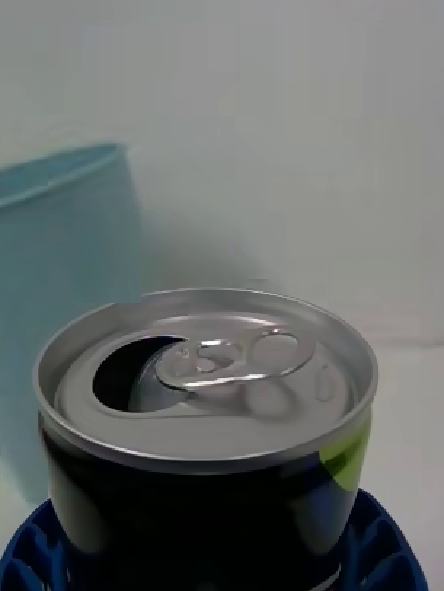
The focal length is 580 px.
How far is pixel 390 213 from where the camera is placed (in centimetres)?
44.6

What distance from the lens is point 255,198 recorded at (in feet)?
1.572

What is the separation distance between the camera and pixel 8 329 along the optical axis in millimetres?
330

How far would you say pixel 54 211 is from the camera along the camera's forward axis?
0.312 metres

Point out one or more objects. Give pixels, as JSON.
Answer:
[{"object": "can", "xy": [208, 492]}]

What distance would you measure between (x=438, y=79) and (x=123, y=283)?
254mm

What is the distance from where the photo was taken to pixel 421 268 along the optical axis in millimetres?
458

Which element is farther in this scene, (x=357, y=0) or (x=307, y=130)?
(x=307, y=130)

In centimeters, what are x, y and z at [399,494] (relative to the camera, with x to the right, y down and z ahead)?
(11.0, 12.3, 35.4)

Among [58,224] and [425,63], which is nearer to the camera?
[58,224]

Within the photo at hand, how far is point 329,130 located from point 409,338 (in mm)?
188

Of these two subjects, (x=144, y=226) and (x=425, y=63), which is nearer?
(x=425, y=63)

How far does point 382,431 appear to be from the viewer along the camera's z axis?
1.346 feet

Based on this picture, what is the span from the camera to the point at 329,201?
0.458 meters

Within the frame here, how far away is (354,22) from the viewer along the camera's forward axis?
396 mm

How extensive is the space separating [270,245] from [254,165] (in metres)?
0.070

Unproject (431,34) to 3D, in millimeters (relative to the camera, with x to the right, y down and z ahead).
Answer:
(138, -173, 383)

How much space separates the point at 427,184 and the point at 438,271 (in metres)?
0.072
